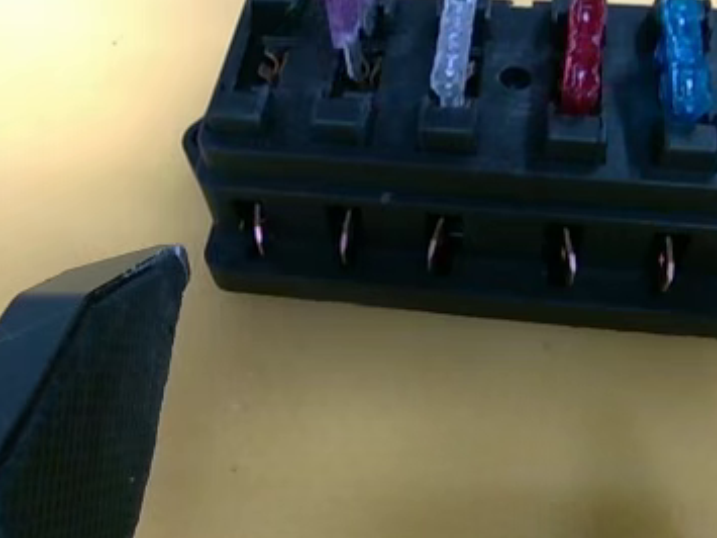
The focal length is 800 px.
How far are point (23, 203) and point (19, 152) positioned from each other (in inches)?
0.48

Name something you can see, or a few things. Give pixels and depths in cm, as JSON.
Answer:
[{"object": "black fuse box", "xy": [524, 181], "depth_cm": 10.8}]

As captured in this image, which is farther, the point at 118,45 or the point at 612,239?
the point at 118,45

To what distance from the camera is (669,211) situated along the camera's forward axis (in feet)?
0.354

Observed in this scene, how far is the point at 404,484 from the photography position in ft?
0.379

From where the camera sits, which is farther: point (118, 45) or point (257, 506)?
point (118, 45)

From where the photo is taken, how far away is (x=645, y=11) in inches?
4.77

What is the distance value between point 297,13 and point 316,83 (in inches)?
0.57

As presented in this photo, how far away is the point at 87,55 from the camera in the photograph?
164mm

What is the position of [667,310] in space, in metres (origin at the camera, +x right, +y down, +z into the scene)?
(0.045, 0.006, 0.116)

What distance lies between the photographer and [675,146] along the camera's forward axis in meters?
0.102

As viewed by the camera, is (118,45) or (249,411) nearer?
(249,411)

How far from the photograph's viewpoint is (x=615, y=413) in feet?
0.387

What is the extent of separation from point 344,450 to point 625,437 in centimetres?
4.1

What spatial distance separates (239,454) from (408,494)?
0.026 meters

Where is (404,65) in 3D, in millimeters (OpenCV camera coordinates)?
(7, -31, 118)

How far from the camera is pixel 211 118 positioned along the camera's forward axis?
0.113m

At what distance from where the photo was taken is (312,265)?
0.125m
